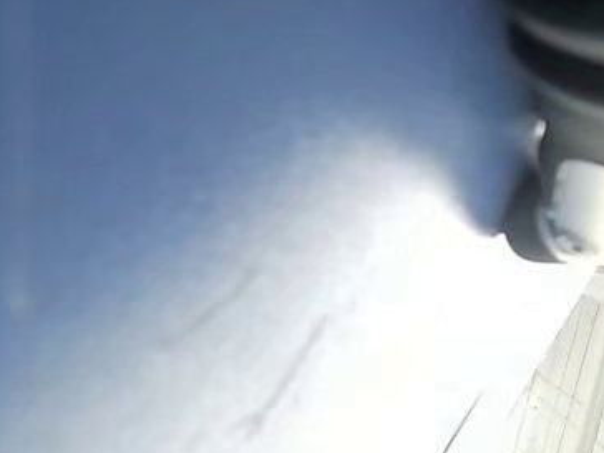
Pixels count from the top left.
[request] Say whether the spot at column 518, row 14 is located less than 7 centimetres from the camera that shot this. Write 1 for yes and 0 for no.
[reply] 0
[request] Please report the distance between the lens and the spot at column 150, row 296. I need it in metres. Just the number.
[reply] 0.090
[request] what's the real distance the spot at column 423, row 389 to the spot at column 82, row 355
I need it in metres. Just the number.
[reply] 0.087
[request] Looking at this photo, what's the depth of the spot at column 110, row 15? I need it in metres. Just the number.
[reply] 0.047
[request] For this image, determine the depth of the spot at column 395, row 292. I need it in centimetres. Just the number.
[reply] 10.7
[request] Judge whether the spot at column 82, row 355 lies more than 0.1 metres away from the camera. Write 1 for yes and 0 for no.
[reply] 0
